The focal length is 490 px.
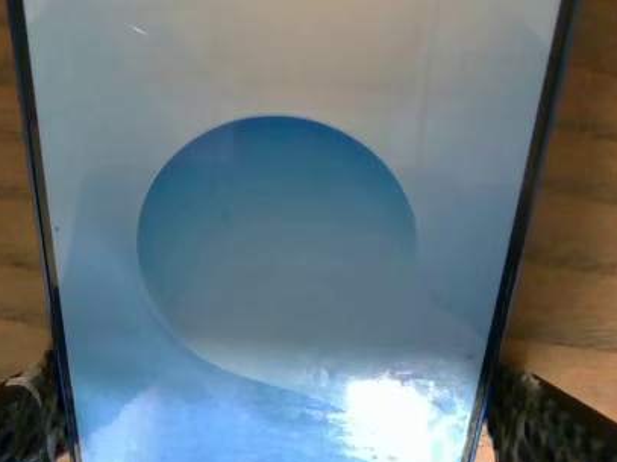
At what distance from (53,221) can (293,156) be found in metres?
0.042

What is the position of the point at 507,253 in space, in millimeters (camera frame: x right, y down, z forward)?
(34, 4, 86)

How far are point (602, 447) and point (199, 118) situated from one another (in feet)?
0.252

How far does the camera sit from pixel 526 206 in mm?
84

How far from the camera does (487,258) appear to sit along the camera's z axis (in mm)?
86

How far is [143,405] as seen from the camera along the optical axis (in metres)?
0.093

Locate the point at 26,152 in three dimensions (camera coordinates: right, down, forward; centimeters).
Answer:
(-4.6, -1.3, 7.8)

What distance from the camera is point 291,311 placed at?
87 millimetres

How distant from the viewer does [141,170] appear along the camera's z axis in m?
0.077

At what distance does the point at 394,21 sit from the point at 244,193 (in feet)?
0.111

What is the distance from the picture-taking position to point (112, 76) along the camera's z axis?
7.2cm

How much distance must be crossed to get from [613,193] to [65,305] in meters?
0.096

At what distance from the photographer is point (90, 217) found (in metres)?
0.080

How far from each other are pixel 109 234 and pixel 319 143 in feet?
0.124

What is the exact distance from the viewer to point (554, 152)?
3.20 inches

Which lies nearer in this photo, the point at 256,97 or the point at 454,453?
the point at 256,97

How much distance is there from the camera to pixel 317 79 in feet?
0.238

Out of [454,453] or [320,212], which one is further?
[454,453]

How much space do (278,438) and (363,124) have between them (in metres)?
0.062

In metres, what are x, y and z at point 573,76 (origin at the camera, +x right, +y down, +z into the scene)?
(0.041, -0.024, 0.077)
